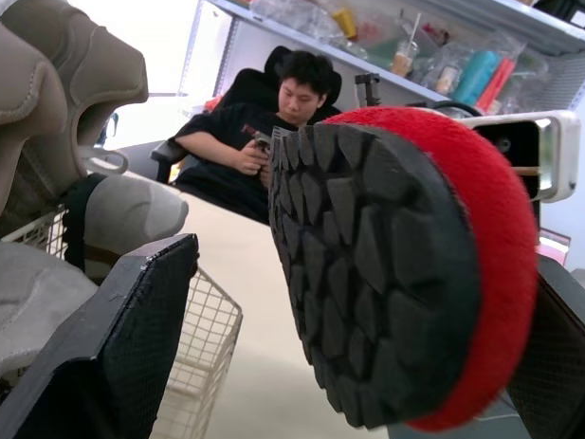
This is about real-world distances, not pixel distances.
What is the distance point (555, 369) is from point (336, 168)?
5.4cm

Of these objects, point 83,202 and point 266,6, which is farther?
point 266,6

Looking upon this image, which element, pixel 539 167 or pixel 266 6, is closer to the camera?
pixel 539 167

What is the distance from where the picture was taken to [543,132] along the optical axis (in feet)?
0.574

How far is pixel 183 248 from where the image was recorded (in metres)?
0.088

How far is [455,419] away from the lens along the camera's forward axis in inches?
2.62

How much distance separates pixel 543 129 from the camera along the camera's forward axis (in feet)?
0.572

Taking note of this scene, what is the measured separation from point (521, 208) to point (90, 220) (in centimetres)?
21.7

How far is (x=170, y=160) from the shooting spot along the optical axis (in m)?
1.177

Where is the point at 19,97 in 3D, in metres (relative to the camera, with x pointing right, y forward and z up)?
(-0.096, 0.129, 0.043)

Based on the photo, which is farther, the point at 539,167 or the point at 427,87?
the point at 427,87

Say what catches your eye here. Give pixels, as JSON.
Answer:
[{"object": "black treaded sole", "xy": [386, 274]}]

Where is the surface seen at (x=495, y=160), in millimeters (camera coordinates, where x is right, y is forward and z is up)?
(34, 62, 10)

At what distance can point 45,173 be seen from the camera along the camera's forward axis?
20.7 centimetres

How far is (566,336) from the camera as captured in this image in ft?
0.205

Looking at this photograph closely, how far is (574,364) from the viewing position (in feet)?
0.202

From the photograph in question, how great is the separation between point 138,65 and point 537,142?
0.219 metres

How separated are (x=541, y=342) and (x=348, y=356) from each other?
1.46 inches
